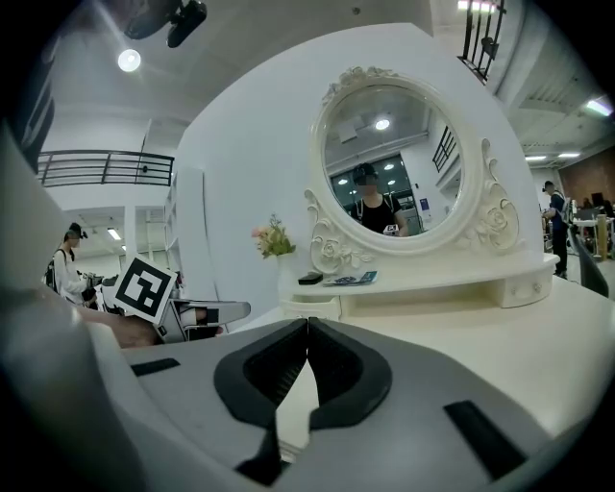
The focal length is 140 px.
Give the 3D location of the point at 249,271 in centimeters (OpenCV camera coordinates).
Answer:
(-34.5, 14.7, 80.3)

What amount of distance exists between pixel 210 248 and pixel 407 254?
1312mm

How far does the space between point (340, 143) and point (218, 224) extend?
961mm

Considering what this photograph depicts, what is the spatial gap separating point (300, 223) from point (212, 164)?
41.81 inches

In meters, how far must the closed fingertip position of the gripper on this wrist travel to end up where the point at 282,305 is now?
0.295

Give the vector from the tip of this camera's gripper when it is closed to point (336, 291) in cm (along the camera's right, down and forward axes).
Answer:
(7.5, 5.7, 23.4)

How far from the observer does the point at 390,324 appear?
0.281 m

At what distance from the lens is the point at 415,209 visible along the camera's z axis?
0.346m

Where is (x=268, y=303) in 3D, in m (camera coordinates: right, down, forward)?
(-0.217, 0.309, 0.743)

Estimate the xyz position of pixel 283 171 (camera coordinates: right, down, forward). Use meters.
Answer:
(-0.109, -0.331, 0.596)

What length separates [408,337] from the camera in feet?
0.711

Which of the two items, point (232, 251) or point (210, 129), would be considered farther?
point (210, 129)

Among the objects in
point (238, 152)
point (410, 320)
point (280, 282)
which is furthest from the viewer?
point (238, 152)

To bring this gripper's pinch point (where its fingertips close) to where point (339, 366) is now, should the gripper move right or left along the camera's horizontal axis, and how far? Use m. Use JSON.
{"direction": "right", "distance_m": 0.024}

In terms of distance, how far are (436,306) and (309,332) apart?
15.06 inches

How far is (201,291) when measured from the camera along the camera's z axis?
1007 millimetres

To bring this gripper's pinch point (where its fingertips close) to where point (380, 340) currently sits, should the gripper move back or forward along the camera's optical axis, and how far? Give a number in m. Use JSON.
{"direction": "back", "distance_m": 0.038}

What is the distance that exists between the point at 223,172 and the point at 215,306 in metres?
1.064

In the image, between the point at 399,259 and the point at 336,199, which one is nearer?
the point at 399,259

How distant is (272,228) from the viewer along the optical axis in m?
0.471

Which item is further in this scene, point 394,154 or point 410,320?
point 394,154

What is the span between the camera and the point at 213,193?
994mm

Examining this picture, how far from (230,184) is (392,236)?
96.8 centimetres

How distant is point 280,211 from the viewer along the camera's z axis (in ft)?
2.061

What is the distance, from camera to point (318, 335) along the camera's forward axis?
85mm

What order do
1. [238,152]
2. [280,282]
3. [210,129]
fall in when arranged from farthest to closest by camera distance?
[210,129], [238,152], [280,282]

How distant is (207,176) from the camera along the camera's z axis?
3.506ft
